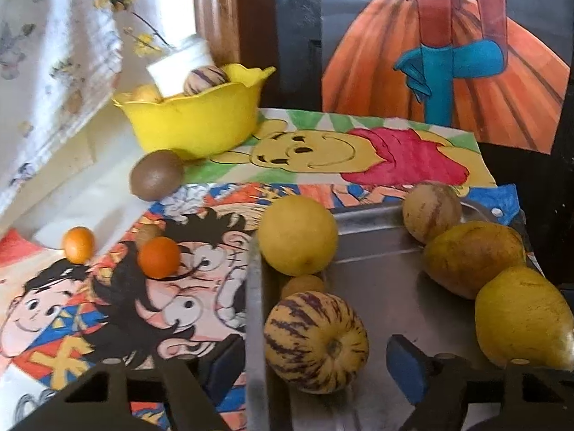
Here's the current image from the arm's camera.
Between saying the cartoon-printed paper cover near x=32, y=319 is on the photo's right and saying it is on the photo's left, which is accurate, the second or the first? The second.
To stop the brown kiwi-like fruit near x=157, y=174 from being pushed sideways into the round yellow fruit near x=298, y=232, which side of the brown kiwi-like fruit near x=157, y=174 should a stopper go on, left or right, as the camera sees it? Right.
